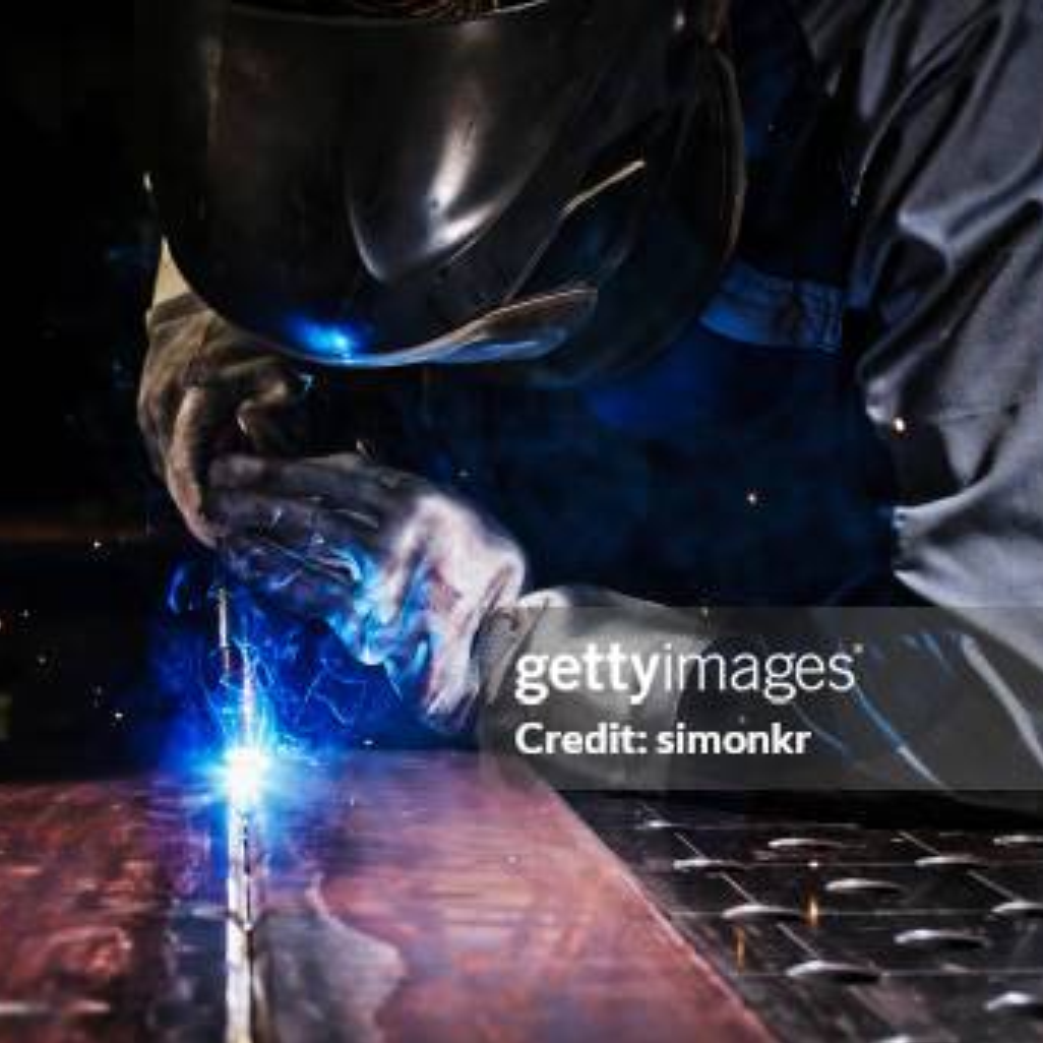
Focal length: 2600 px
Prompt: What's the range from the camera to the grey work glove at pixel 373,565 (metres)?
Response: 1.319 metres

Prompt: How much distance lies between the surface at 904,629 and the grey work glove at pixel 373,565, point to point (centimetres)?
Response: 26.5 centimetres

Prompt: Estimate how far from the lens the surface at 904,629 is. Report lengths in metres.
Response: 1.283 metres

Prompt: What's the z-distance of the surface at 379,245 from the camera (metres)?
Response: 1.096 metres

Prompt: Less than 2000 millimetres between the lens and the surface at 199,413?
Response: Yes

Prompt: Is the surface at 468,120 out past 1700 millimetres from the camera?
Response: No

